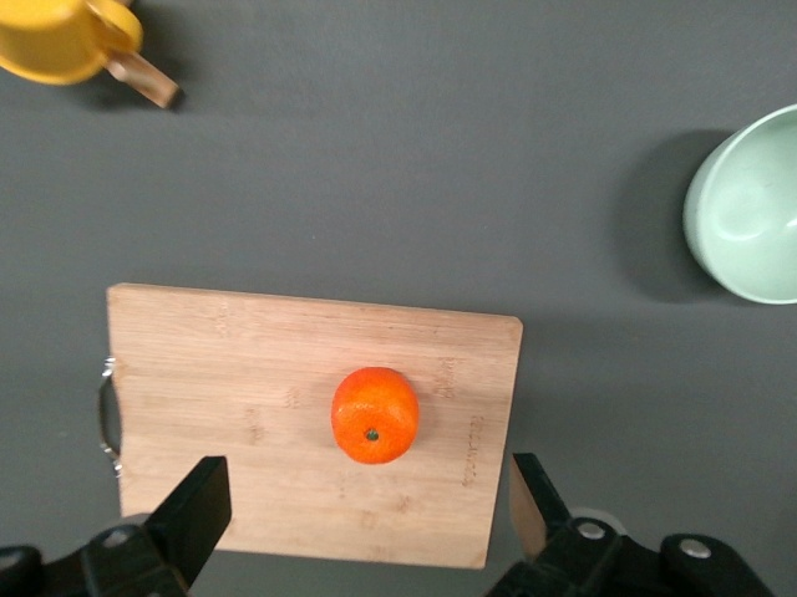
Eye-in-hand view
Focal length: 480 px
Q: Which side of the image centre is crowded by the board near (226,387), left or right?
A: left
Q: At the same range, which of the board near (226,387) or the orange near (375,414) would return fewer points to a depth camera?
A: the orange
